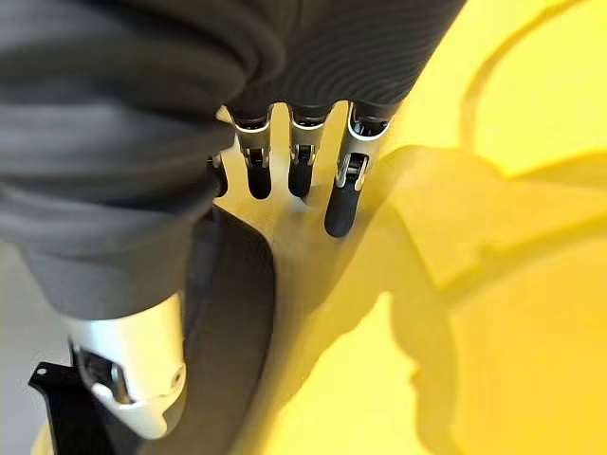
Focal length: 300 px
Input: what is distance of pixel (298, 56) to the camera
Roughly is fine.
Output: 0.07m
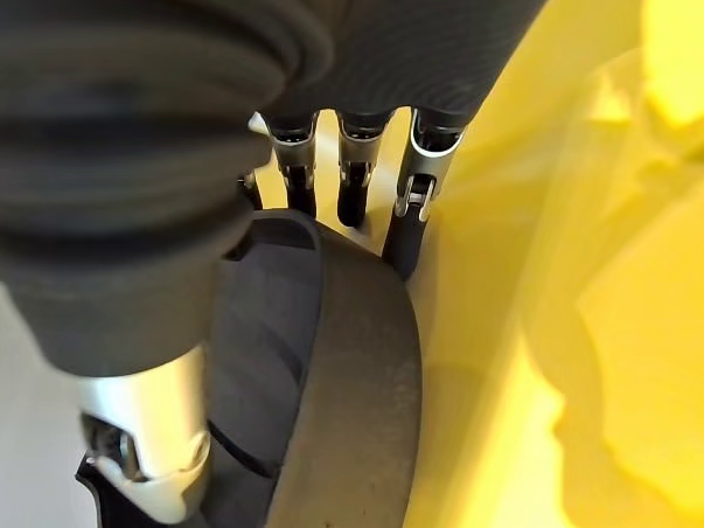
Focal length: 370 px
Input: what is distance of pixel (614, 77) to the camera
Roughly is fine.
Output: 0.13m
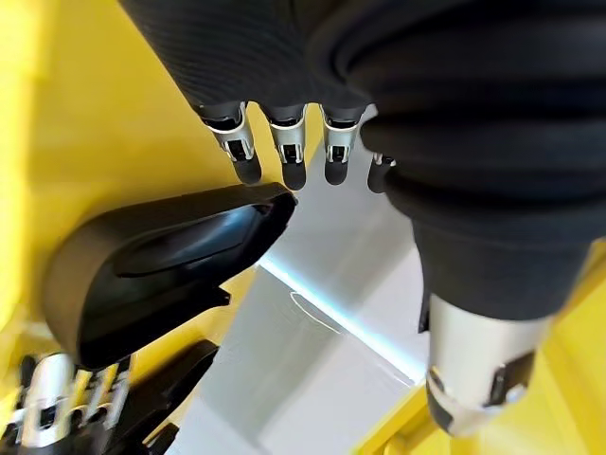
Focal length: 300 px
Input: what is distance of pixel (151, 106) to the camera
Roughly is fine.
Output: 0.19m
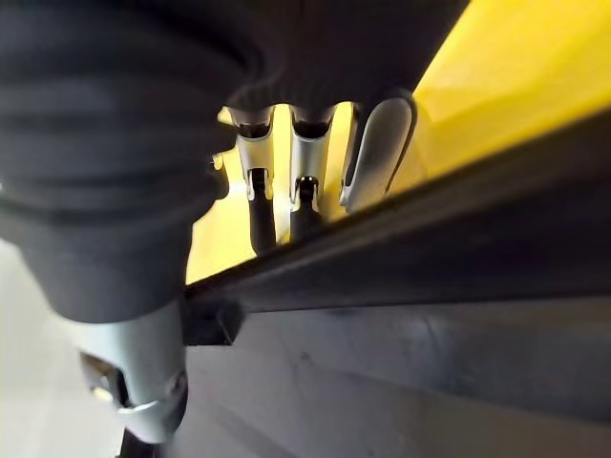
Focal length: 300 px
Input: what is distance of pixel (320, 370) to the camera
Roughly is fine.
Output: 0.06m
